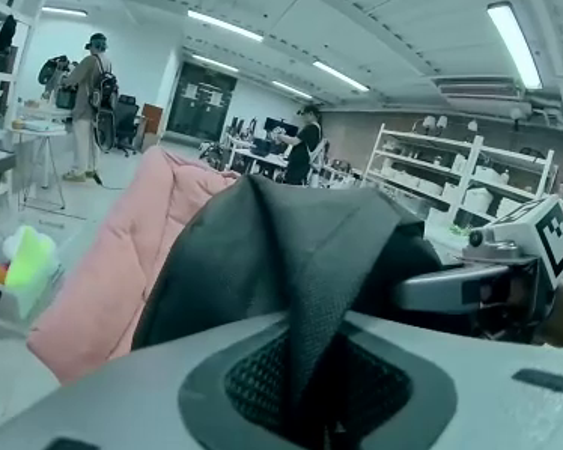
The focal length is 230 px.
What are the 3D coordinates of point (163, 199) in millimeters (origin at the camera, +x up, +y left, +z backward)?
(83, 416, -758)

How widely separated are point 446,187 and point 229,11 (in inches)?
180.90

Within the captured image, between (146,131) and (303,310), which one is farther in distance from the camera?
(146,131)

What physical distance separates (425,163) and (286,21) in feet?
10.72

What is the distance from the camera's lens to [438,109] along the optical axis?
3210 mm

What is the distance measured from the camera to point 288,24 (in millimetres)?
2893

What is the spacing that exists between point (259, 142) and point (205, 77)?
3.47m

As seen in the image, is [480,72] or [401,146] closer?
[480,72]

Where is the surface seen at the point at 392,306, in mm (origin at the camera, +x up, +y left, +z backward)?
(-51, -66, -125)

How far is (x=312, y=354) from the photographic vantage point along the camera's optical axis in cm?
8.9

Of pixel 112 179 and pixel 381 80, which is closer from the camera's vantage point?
pixel 112 179

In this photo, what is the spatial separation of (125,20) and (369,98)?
18.423 feet

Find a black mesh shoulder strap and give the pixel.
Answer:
(310, 327)

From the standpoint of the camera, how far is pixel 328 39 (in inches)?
117.33

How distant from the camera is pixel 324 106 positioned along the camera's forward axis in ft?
16.67

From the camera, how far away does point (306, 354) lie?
0.295ft

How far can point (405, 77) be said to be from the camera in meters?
3.18

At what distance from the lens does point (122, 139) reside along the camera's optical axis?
3938mm
